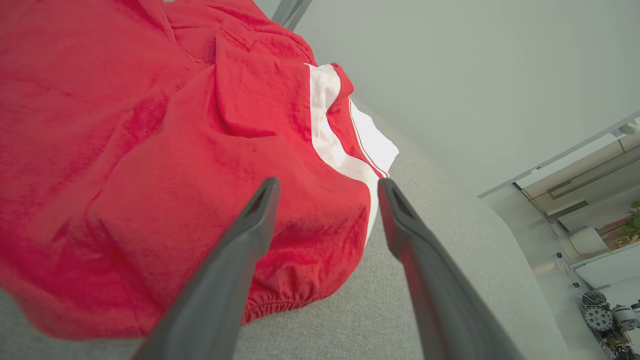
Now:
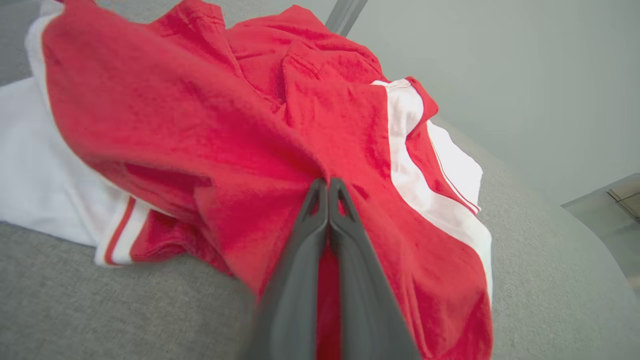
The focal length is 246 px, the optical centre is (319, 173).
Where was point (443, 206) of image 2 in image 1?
[351, 163]
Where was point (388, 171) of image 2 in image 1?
[309, 136]
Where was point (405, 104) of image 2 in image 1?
[324, 81]
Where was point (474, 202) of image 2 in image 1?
[383, 169]
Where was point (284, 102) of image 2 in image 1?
[213, 64]
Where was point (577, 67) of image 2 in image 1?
[485, 76]
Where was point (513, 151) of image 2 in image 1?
[437, 147]
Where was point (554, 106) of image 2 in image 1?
[468, 108]
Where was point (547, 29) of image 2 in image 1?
[461, 42]
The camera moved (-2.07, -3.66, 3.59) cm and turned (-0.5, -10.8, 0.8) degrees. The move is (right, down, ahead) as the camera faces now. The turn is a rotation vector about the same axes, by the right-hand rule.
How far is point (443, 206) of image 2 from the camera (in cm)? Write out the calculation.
In image 1: (351, 163)
Lens distortion: small
Corrected for the turn = (351, 163) rotated by (0.5, 10.8, -0.8) degrees = (400, 160)
Disparity in y = 160 - 206 = -46 px
Pixels from centre = 160 - 173 = -13 px
Depth = (focal length * move down - pixels from centre * move ahead) / disparity = (246 * (-3.66) - (-13) * 3.59) / (-46) = (-900.36 - (-46.67)) / (-46) = -853.69 / (-46) = 18.6 cm
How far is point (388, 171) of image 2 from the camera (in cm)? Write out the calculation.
In image 1: (309, 136)
Lens distortion: small
Corrected for the turn = (309, 136) rotated by (0.5, 10.8, -0.8) degrees = (355, 133)
Disparity in y = 133 - 171 = -38 px
Pixels from centre = 133 - 173 = -40 px
Depth = (focal length * move down - pixels from centre * move ahead) / disparity = (246 * (-3.66) - (-40) * 3.59) / (-38) = (-900.36 - (-143.6)) / (-38) = -756.76 / (-38) = 19.9 cm
